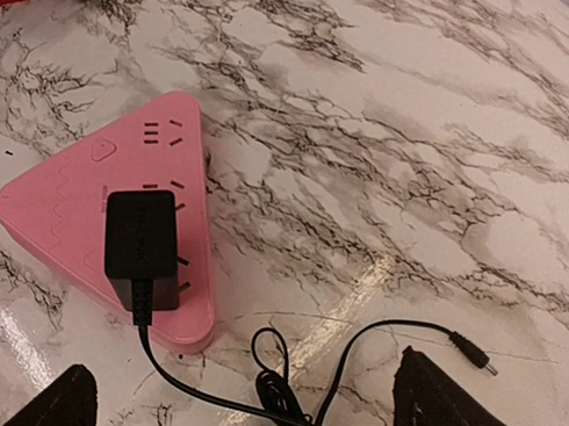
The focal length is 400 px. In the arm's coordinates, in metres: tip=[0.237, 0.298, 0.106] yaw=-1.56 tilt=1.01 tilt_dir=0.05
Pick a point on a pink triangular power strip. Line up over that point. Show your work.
Pink triangular power strip: pixel (72, 201)
Going straight down, the gripper lands at: (253, 398)
Offset right in the picture ≈ -0.088 m
Offset up in the picture ≈ 0.091 m
Picture right, in the arm's axes = (cos(yaw), sin(yaw)) = (cos(-1.56), sin(-1.56)) = (0.011, -1.000)
Picture up, in the arm's axes = (-sin(yaw), cos(yaw)) = (1.000, 0.011)
Move = offset right × picture right + offset up × picture up = -0.088 × (0.011, -1.000) + 0.091 × (1.000, 0.011) = (0.090, 0.089) m
Goal = tip + move = (0.237, 0.298) + (0.090, 0.089) = (0.327, 0.387) m
Length of the move = √(0.090² + 0.089²) = 0.127 m
Already lined up (within 0.02 m)? 0.127 ≥ 0.02, so no
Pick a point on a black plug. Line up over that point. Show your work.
Black plug: pixel (143, 246)
Going straight down, the gripper lands at: (253, 398)
Offset right in the picture ≈ -0.034 m
Offset up in the picture ≈ 0.049 m
Picture right, in the arm's axes = (cos(yaw), sin(yaw)) = (cos(-1.56), sin(-1.56)) = (0.011, -1.000)
Picture up, in the arm's axes = (-sin(yaw), cos(yaw)) = (1.000, 0.011)
Move = offset right × picture right + offset up × picture up = -0.034 × (0.011, -1.000) + 0.049 × (1.000, 0.011) = (0.049, 0.035) m
Goal = tip + move = (0.237, 0.298) + (0.049, 0.035) = (0.286, 0.333) m
Length of the move = √(0.049² + 0.035²) = 0.060 m
Already lined up (within 0.02 m)? 0.060 ≥ 0.02, so no
